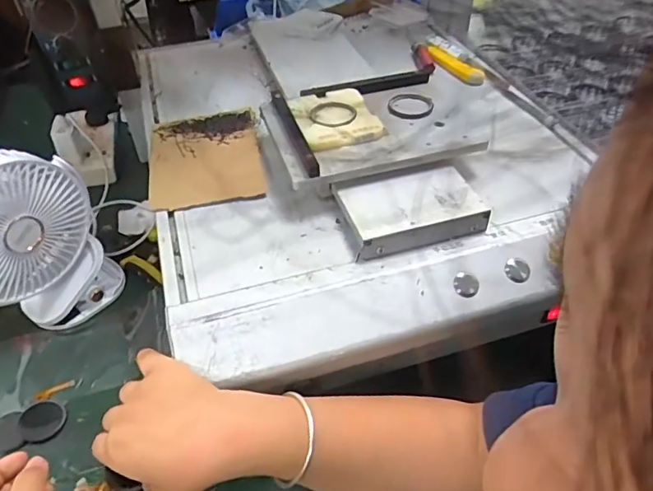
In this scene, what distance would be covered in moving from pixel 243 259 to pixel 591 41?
24.92 inches

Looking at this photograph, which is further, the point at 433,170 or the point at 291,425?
the point at 433,170

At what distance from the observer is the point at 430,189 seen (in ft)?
1.54

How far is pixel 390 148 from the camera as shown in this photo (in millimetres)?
490

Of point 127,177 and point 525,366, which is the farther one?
point 127,177

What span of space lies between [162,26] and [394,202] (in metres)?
0.67

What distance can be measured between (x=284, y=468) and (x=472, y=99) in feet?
1.44

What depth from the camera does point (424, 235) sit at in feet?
1.47

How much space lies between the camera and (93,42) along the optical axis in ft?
2.00

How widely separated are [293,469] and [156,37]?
0.84 m

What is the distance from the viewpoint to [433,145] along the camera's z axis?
1.618ft

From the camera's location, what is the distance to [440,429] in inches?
15.28

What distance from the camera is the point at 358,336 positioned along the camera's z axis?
0.42 m

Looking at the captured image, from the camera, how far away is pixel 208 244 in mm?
461

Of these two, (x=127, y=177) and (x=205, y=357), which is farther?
(x=127, y=177)

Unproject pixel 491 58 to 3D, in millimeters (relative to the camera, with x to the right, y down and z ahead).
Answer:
(225, -255, 711)

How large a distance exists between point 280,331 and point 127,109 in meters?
0.47

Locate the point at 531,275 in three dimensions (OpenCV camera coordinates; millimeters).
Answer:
(175, 26, 444)

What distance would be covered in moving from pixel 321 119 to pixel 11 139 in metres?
0.68

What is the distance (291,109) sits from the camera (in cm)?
53.0

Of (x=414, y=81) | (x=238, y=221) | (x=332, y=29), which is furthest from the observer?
(x=332, y=29)

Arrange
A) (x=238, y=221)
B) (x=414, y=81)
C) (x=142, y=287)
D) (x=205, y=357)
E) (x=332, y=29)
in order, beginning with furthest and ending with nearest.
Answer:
(x=332, y=29)
(x=142, y=287)
(x=414, y=81)
(x=238, y=221)
(x=205, y=357)

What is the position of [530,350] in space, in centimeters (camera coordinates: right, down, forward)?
(20.0, 10.3, 51.3)
